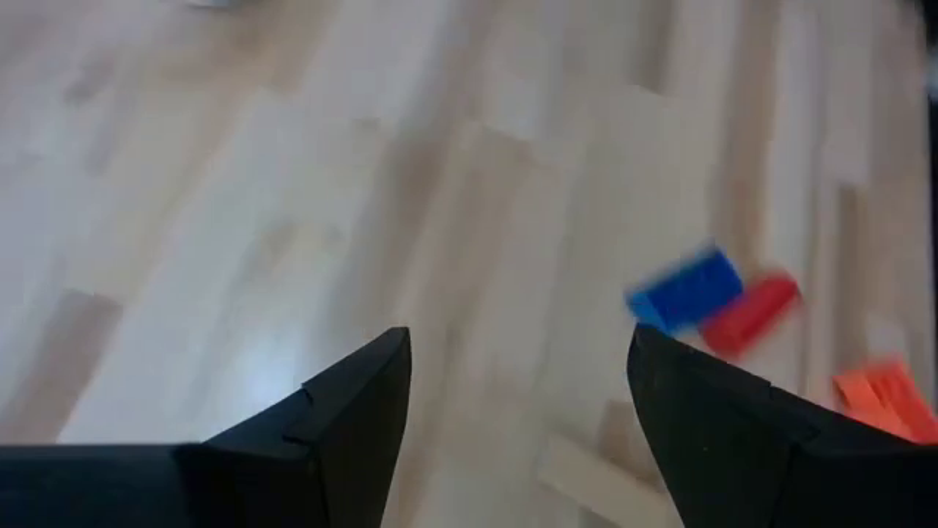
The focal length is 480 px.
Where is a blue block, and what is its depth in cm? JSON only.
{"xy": [685, 298], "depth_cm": 28.1}
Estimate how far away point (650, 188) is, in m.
0.325
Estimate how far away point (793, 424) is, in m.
0.062
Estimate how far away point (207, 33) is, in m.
0.295
